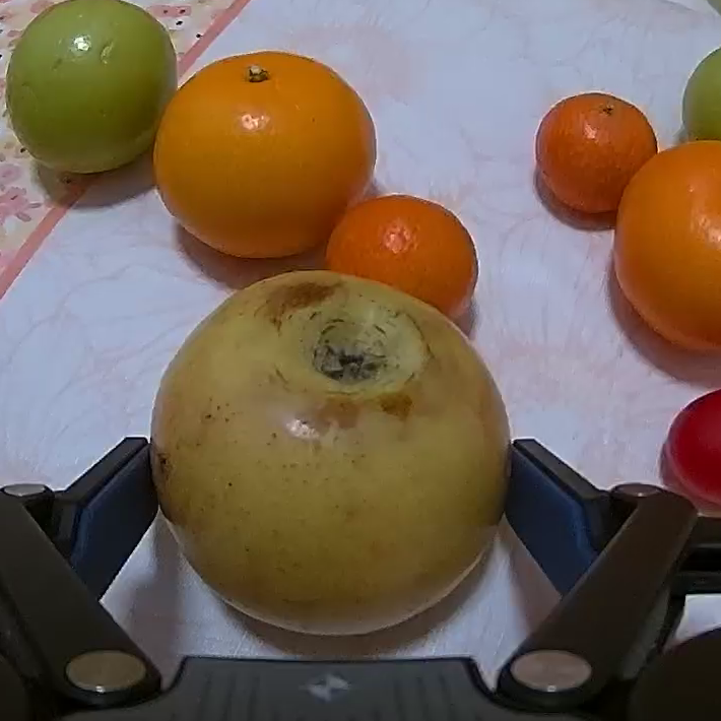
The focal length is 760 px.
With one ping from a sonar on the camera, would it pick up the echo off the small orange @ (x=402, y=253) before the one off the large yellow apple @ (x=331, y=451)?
no
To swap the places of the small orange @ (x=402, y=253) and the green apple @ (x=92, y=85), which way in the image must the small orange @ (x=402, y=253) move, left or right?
left
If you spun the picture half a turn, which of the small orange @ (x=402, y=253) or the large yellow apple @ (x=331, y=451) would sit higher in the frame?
the large yellow apple
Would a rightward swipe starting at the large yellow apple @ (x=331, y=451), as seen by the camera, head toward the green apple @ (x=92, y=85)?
no
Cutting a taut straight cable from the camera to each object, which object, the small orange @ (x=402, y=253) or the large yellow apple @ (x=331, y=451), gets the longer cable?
the small orange
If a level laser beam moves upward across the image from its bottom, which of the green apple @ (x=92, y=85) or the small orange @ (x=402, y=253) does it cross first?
the small orange
